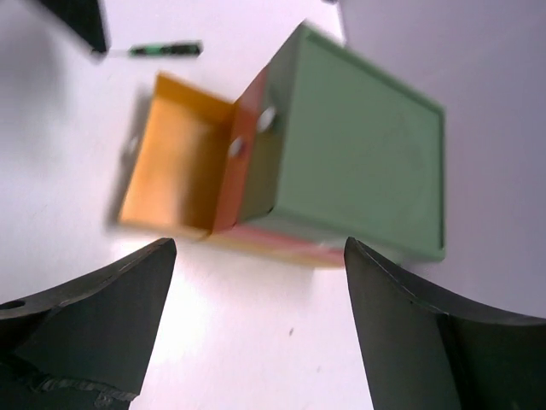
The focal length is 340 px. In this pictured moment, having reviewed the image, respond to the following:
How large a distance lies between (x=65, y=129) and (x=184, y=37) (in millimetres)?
221

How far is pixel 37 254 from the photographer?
354 mm

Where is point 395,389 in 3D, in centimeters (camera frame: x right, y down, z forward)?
(3.3, 4.9, 9.0)

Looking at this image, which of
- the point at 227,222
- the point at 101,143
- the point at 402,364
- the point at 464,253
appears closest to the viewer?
the point at 402,364

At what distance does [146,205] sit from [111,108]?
132mm

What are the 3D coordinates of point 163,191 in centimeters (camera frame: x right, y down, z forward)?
(-14.2, -2.4, 43.1)

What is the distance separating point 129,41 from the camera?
1.469 feet

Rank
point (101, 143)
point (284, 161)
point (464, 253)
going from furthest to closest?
point (464, 253) > point (101, 143) > point (284, 161)

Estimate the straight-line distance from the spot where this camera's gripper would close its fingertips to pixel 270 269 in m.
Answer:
0.344

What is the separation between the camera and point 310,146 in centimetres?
28.0

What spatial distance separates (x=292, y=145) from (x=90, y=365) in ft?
0.712

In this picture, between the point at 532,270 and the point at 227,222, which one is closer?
the point at 227,222

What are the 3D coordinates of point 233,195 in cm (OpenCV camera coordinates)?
(-4.1, -1.5, 34.3)

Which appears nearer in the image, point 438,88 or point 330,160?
point 330,160

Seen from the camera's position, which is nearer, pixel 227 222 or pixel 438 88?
pixel 227 222

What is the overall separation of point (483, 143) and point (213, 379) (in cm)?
48.7

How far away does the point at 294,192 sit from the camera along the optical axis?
26.2 cm

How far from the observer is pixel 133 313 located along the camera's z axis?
0.352ft

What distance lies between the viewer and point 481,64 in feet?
1.530

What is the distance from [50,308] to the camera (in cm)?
7.2

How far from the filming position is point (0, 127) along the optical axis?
359 mm

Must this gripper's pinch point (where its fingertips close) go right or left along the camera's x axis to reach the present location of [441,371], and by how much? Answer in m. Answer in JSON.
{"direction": "right", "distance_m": 0.040}

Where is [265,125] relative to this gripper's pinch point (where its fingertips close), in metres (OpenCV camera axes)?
(0.000, -0.092, 0.150)

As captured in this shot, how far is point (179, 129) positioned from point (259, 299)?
0.260 m

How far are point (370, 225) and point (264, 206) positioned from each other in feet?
0.329

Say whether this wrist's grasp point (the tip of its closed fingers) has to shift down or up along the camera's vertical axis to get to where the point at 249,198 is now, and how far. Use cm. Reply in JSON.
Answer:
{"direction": "up", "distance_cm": 2.7}

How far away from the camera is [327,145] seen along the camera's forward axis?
0.291 m
